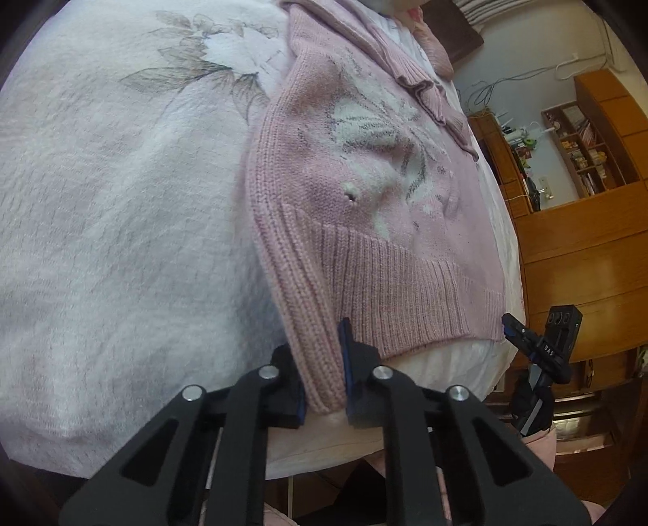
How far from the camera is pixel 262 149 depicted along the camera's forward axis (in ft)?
0.338

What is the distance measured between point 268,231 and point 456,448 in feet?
0.319

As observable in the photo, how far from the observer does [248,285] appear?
0.098 m

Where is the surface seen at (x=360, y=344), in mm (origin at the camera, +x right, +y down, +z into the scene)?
(14, 32, 96)

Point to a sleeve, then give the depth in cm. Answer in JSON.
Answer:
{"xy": [409, 69], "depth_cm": 26.5}

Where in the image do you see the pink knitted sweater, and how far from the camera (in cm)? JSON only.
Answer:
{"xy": [365, 194], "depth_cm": 15.1}

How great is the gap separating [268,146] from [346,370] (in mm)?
102

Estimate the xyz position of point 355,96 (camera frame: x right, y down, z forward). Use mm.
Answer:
(26, -147, 177)

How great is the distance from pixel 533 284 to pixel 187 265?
1.955m

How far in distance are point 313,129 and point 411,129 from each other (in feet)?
0.533

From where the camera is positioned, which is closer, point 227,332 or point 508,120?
point 227,332

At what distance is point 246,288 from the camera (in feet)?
0.318

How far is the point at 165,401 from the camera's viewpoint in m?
0.068

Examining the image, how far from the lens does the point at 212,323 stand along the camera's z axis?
0.280ft

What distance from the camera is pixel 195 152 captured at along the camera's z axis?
0.286ft

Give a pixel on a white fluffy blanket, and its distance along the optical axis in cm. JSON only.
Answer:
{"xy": [122, 194], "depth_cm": 6.4}

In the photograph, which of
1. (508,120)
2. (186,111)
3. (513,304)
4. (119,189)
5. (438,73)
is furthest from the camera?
(508,120)

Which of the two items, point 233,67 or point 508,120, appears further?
point 508,120

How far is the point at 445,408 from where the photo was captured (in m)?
0.062

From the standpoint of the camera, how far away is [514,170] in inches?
59.12
